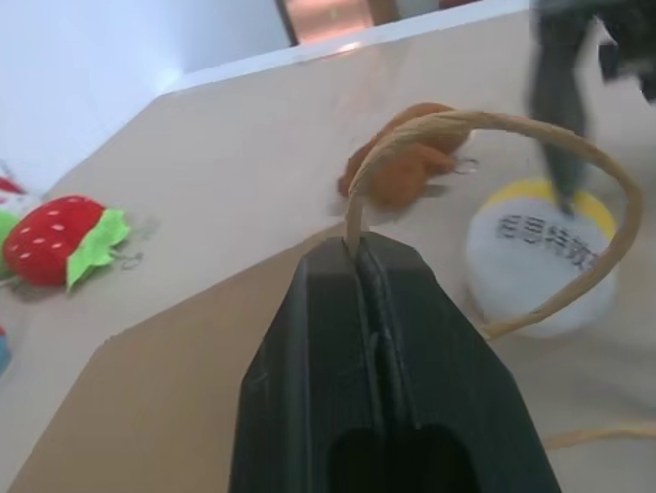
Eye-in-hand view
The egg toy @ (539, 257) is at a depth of 254 millimeters.
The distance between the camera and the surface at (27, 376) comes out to 378 millimeters.
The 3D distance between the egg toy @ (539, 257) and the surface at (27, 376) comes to 339 millimeters.
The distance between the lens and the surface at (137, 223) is 518 millimeters.
